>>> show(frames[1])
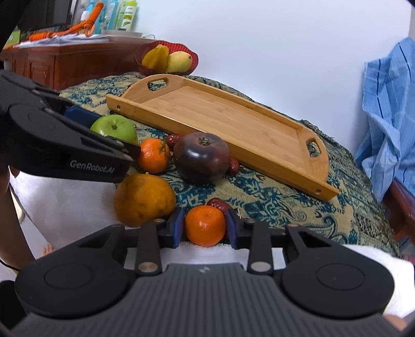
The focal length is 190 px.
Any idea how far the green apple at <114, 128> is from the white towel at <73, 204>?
I'd say 8.8 centimeters.
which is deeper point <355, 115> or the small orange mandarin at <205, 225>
Point <355, 115> lies farther out.
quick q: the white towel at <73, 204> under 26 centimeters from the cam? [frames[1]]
yes
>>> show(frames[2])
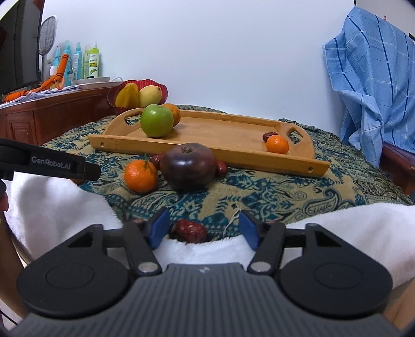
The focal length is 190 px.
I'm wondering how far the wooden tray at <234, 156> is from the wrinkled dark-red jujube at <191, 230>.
approx 13.3 centimeters
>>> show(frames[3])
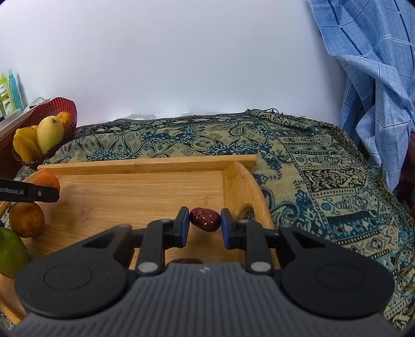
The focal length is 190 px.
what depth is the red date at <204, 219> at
The red date at <204, 219> sits about 12.7 centimeters away.
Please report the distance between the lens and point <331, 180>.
It's 23.5 centimeters away.
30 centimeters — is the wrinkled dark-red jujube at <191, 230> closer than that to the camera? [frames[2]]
yes
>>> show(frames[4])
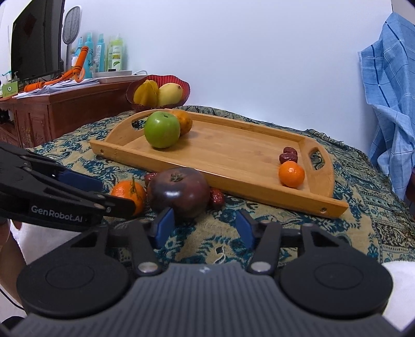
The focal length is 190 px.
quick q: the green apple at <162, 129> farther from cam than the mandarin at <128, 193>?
yes
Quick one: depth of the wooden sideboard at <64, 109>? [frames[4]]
About 43.3 centimeters from the camera.
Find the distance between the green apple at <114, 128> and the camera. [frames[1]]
About 18.3 centimeters.
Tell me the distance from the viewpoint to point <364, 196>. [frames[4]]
25.2 centimeters.
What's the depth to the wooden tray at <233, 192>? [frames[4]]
Depth: 22.8 centimeters.
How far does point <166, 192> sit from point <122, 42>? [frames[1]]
63.3 centimeters or so.
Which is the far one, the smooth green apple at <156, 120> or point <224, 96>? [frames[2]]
Point <224, 96> is more distant.
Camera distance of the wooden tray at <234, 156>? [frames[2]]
Around 26.1 centimeters.
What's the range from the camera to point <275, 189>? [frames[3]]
It's 22.9 centimeters away.
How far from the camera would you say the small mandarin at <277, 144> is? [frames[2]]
28.1 centimeters or so.
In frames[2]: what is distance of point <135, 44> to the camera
75.0 centimeters.
